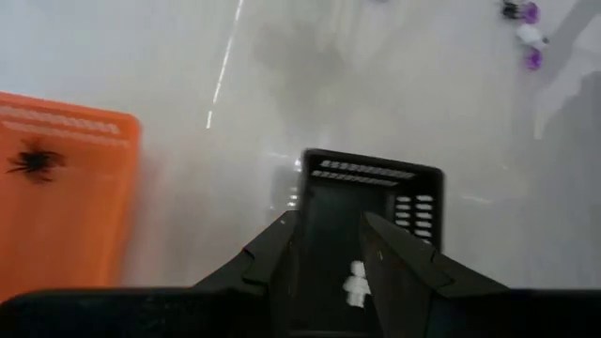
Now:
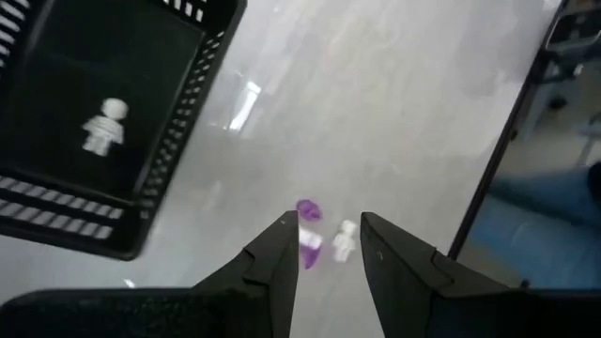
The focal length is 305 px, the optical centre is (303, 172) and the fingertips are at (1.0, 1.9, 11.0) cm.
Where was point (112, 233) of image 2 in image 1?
out of view
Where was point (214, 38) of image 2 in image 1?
[415, 198]
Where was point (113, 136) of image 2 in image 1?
[364, 290]
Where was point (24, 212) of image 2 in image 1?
out of view
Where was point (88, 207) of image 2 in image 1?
out of view
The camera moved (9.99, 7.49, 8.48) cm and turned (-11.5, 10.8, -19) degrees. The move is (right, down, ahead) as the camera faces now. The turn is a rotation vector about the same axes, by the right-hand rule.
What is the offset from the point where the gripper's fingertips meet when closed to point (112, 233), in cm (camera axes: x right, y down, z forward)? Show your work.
In image 1: out of view, so can't triangulate
Depth ≈ 16.5 cm
Right of the camera = (x − centre x) × depth / focal length = (112 − 303) × 16.5 / 305 = -10.3 cm
Down from the camera = (y − centre y) × depth / focal length = (233 − 172) × 16.5 / 305 = 3.3 cm
From the fingertips = (right, down, depth) − fingertips = (-10.3, 3.3, 16.5) − (1.0, 1.9, 11.0) = (-11.3, 1.4, 5.5) cm
Would the fingertips close on that exact spot? no
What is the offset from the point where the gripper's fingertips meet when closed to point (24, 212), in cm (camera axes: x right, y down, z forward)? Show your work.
In image 1: out of view, so can't triangulate
Depth ≈ 14.9 cm
Right of the camera ≈ -13.8 cm
Down from the camera ≈ 2.0 cm
From the fingertips = (right, down, depth) − fingertips = (-13.8, 2.0, 14.9) − (1.0, 1.9, 11.0) = (-14.8, 0.1, 3.9) cm
Would the fingertips close on that exact spot? no
